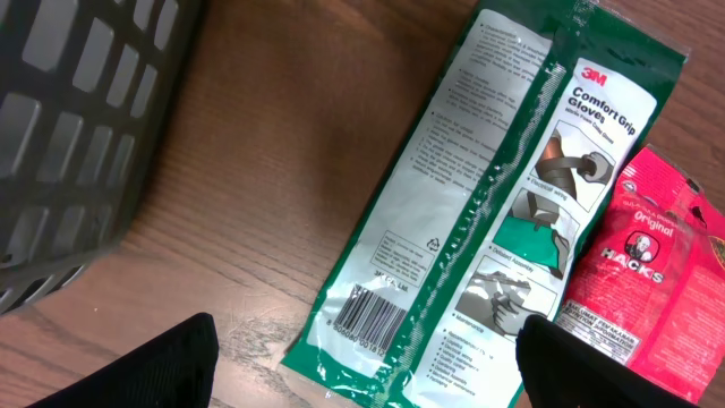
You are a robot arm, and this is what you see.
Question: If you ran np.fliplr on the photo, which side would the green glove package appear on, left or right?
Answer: left

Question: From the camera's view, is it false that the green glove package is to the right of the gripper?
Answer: no

